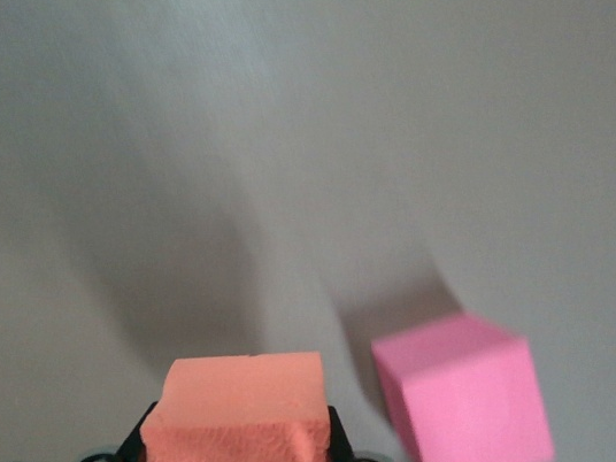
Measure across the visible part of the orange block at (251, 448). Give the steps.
True size ~ 5.1 cm
Endpoints: (146, 448), (326, 448)
Size in the image = 326 - 146 = 180 px
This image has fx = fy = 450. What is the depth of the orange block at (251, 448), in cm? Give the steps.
Distance = focal length * true size / size in the image = 450 * 5.1 / 180 = 12.8 cm
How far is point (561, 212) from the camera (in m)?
0.249
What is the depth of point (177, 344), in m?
0.252
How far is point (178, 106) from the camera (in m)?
0.235
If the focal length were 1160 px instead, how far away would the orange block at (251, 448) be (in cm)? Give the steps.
Distance = focal length * true size / size in the image = 1160 * 5.1 / 180 = 32.9 cm
